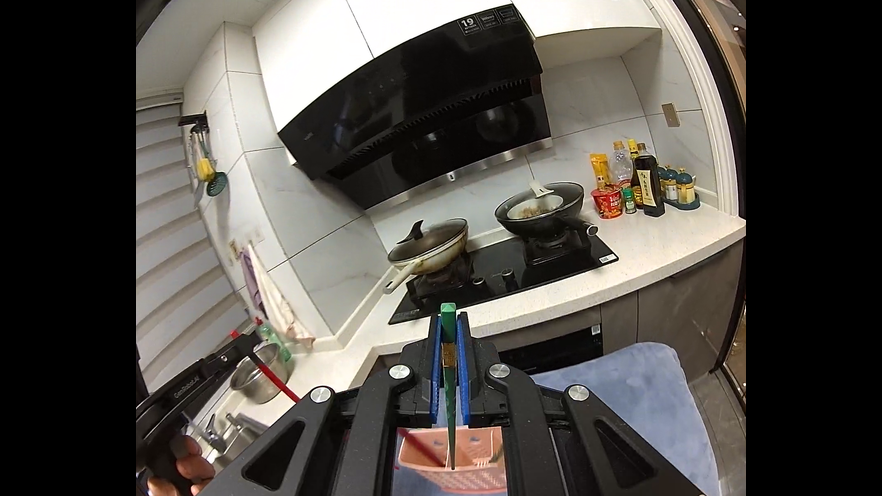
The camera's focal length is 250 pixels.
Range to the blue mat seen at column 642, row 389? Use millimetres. 293
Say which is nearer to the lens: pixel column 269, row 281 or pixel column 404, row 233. pixel column 269, row 281
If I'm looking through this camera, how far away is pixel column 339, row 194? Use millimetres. 1061
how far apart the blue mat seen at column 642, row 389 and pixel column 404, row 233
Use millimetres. 1137
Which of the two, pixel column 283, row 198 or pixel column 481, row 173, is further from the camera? pixel column 481, row 173
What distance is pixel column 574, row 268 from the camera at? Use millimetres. 655
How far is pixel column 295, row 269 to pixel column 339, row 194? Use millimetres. 455
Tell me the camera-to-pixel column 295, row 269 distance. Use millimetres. 725
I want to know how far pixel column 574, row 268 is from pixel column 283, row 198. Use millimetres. 958
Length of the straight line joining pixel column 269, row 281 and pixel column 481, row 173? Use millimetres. 945
